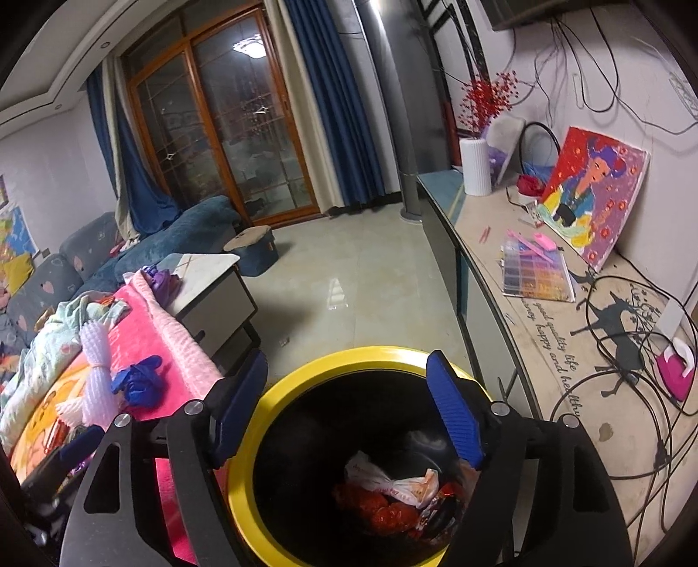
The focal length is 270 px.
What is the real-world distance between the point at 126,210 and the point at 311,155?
189.0 centimetres

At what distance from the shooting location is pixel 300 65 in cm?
139.8

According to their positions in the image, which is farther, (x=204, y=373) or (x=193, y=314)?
(x=193, y=314)

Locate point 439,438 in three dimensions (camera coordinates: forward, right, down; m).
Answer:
(0.304, 0.125, 0.205)

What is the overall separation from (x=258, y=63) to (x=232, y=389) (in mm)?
2661

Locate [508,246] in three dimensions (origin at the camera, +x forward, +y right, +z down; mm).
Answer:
(497, 347, -85)

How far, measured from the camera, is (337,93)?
152.4 cm

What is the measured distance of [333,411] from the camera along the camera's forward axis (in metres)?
0.33

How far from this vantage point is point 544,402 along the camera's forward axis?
0.825 feet

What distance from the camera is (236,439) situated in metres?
0.07

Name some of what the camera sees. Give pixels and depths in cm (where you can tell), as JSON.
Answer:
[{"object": "knotted white plastic bag", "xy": [384, 478], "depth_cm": 34.4}, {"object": "colourful portrait canvas", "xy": [596, 196]}, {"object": "long low cabinet", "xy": [484, 244], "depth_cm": 56.8}]

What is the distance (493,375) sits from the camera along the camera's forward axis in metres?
0.50

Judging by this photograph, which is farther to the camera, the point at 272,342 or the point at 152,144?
the point at 152,144

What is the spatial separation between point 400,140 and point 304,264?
101.5 cm

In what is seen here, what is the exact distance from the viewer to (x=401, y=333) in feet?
3.36

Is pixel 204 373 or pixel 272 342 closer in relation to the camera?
pixel 204 373

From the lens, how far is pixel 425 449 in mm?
329

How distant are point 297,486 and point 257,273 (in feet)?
5.06
